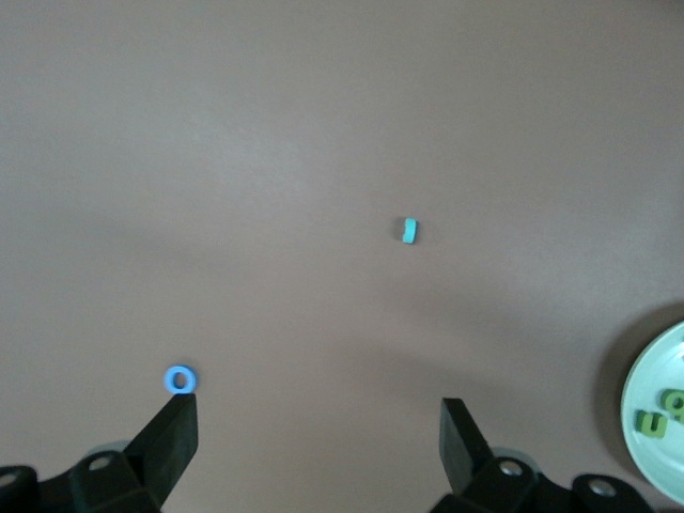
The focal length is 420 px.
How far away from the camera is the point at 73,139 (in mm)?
430

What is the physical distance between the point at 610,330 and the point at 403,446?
24.0 cm

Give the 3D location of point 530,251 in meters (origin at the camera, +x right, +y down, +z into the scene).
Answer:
(0.183, -0.009, 0.409)

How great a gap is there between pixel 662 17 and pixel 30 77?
62.4 cm

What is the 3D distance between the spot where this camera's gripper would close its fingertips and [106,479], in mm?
79

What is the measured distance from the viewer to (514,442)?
1.396 feet

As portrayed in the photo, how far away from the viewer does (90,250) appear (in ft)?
1.440

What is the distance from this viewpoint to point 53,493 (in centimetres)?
10.6

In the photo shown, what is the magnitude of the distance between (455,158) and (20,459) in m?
0.578

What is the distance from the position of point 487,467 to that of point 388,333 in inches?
12.54

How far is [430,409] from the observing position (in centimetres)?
42.9

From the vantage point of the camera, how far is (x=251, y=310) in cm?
43.2

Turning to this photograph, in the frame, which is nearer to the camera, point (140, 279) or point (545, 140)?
point (545, 140)

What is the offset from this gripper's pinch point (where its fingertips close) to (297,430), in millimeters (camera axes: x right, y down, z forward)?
(-41, 118, 276)

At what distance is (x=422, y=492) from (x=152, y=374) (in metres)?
0.316

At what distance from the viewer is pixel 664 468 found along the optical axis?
40.5cm

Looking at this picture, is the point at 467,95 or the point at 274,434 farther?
the point at 274,434

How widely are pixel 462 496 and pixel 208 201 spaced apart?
392mm

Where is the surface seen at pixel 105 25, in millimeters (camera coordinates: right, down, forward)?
(-245, -241, 418)

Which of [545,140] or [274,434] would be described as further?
[274,434]

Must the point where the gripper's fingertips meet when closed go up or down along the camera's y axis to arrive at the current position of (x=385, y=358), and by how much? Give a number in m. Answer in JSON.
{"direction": "down", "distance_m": 0.038}

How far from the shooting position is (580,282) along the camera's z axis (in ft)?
1.339

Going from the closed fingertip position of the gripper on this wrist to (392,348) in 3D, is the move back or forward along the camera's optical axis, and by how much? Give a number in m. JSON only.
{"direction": "forward", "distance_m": 0.262}

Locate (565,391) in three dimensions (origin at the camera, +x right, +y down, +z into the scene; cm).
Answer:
(22.4, 13.3, 41.8)

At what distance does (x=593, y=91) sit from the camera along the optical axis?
0.392 meters
